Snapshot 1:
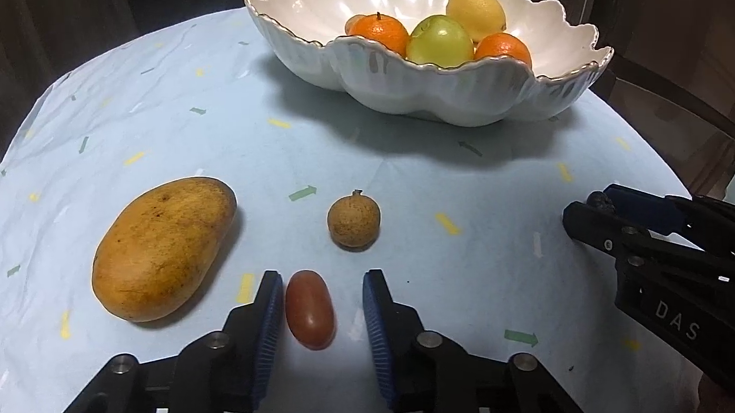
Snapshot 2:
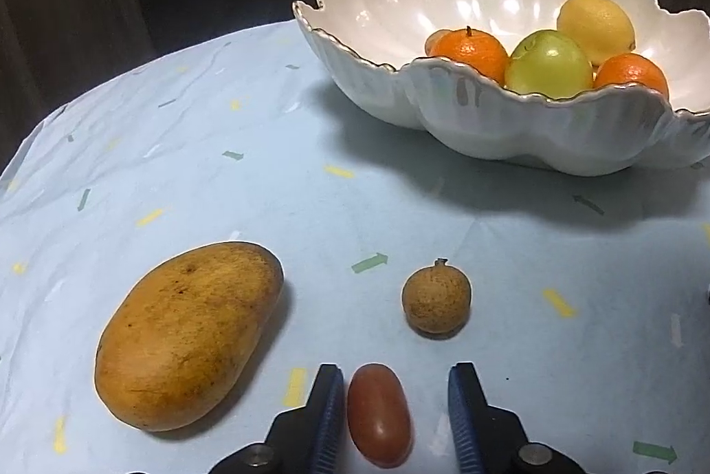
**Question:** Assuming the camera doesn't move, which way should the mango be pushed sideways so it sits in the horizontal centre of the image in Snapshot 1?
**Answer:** right

